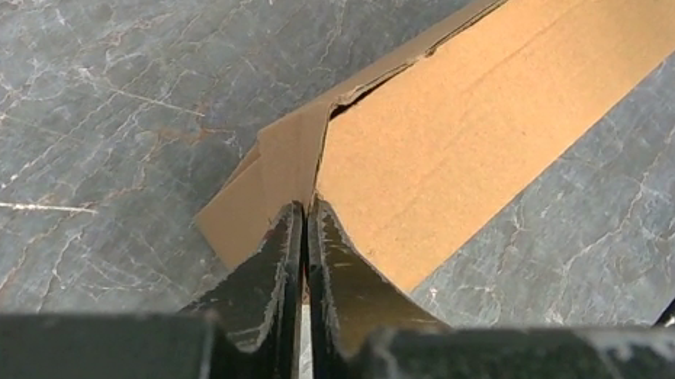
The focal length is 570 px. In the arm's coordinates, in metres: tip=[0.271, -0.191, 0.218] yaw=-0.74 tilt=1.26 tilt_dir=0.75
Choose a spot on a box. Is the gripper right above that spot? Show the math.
Box: pixel (421, 144)
Going straight down, the gripper lands at: (224, 293)
Offset right in the image ≈ 0.044 m
Offset up in the image ≈ 0.029 m
Image right, in the arm's axes = (cos(yaw), sin(yaw)) = (cos(-0.74), sin(-0.74)) = (0.738, -0.674)
Image up, in the arm's axes = (-sin(yaw), cos(yaw)) = (0.674, 0.738)
Move = offset right * image right + offset up * image up = 0.044 * (0.738, -0.674) + 0.029 * (0.674, 0.738) = (0.052, -0.008) m
Goal = tip + move = (0.271, -0.191) + (0.052, -0.008) = (0.323, -0.199) m
Length of the move = sqrt(0.052^2 + (-0.008)^2) = 0.053 m
Lined up (within 0.02 m)? 0.053 >= 0.02, so no
